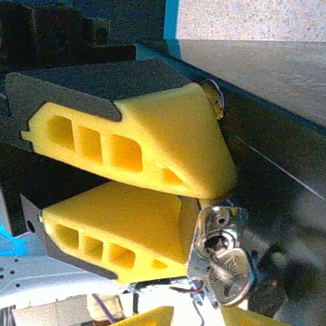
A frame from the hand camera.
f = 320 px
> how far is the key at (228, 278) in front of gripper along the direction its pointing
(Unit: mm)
6
